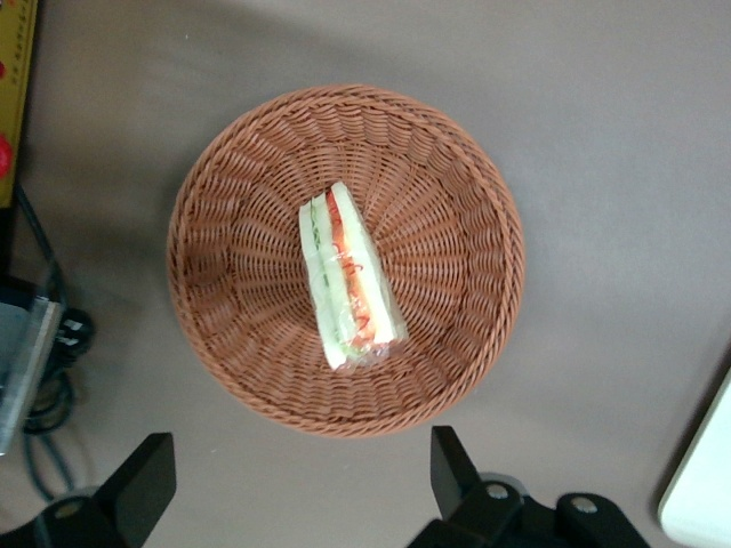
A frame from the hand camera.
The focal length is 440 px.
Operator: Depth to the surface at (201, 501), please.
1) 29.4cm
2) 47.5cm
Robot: 2
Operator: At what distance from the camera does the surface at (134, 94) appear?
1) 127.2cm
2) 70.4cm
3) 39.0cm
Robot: 3
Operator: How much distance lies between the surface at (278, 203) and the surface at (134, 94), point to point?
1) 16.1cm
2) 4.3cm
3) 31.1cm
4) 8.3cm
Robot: 1
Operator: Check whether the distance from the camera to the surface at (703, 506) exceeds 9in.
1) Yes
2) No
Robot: 1
